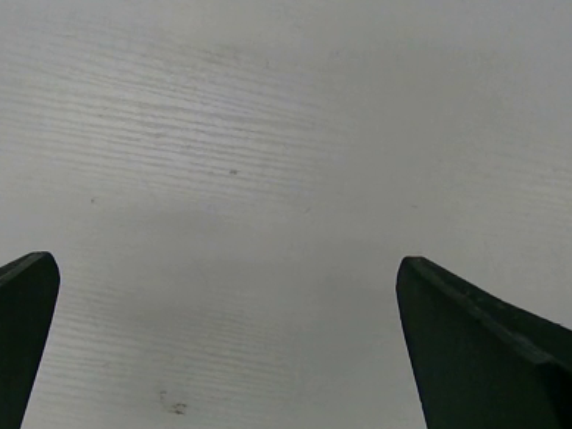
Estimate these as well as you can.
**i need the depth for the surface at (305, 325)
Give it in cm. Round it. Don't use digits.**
thirty-two centimetres

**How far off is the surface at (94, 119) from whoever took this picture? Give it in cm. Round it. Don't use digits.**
twenty-nine centimetres

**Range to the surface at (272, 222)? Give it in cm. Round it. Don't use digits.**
thirty-one centimetres

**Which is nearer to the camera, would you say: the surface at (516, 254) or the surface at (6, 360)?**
the surface at (6, 360)

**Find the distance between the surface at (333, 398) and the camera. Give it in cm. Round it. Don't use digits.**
thirty-two centimetres

